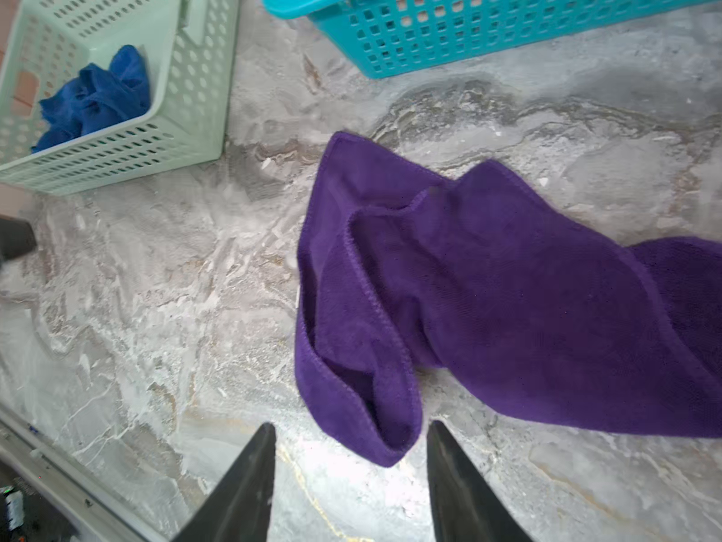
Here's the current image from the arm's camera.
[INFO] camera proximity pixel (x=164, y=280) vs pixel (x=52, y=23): Pixel (x=164, y=280)
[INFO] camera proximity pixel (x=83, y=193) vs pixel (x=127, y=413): Pixel (x=127, y=413)
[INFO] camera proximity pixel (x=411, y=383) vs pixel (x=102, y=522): Pixel (x=411, y=383)
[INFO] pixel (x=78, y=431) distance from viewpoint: 32.9 centimeters
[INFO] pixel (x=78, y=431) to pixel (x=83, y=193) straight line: 28.9 centimeters
